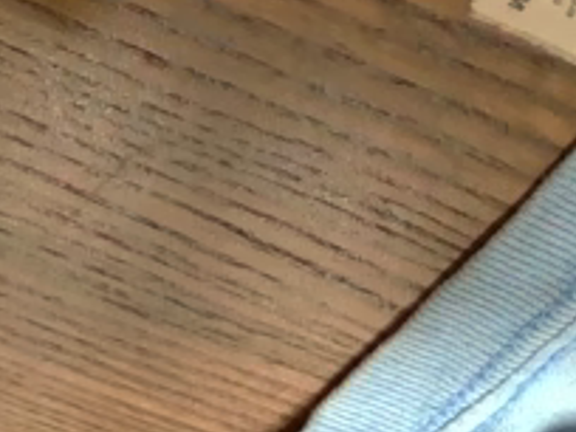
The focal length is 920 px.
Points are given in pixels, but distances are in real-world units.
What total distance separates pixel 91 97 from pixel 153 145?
0.037 feet

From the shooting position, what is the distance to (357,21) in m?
0.117

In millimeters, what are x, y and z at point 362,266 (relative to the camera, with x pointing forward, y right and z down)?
(142, 11, 8)

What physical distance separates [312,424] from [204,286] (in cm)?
3.5

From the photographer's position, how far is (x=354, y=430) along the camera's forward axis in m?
0.162

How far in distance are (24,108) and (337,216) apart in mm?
48

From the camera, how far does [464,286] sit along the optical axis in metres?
0.142

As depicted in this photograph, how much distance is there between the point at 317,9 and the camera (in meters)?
0.117

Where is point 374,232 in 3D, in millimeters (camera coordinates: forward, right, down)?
(138, 13, 2)

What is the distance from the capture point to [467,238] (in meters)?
0.138

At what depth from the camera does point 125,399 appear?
163mm

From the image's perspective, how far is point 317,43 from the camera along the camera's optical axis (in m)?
0.120

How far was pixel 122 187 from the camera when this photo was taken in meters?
0.135

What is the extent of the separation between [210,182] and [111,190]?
15 mm

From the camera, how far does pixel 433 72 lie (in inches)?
4.79

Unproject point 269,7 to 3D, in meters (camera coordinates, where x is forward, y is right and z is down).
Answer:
(0.117, -0.002, -0.027)

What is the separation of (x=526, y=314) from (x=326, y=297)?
0.101ft

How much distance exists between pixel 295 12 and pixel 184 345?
0.206 feet
